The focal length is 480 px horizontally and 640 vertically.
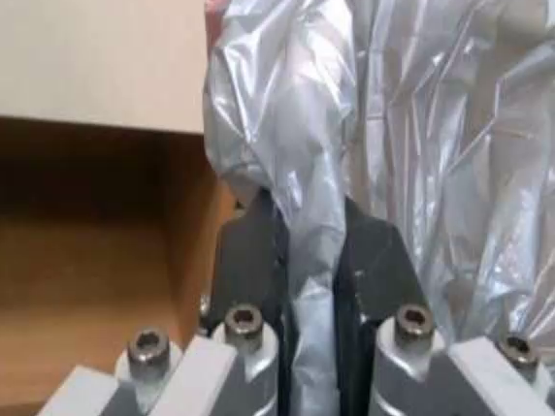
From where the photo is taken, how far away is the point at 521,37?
0.467 ft

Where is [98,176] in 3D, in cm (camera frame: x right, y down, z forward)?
(-24.8, -3.2, 64.5)

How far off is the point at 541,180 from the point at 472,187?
0.024 meters

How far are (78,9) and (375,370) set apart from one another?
23.3 cm

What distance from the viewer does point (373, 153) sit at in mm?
136

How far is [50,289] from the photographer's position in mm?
501

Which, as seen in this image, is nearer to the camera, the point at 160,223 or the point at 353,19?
the point at 353,19

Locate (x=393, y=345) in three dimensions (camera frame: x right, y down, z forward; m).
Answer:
(0.022, 0.020, 0.091)

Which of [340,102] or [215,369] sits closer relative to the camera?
[215,369]

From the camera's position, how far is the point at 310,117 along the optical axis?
117 mm

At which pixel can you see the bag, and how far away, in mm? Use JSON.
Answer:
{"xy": [476, 102], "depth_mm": 143}

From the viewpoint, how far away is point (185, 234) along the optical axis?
19.30 inches

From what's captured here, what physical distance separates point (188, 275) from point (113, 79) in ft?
0.722

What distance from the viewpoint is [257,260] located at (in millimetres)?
109

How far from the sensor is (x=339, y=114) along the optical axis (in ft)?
0.387

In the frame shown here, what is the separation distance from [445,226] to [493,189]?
0.017 meters

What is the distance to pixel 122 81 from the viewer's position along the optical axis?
0.283 metres

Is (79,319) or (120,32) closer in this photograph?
(120,32)
